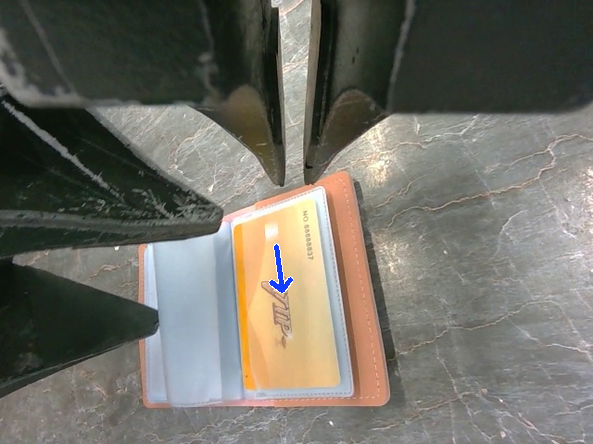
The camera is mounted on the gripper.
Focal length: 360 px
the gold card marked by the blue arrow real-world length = 3.4 inches
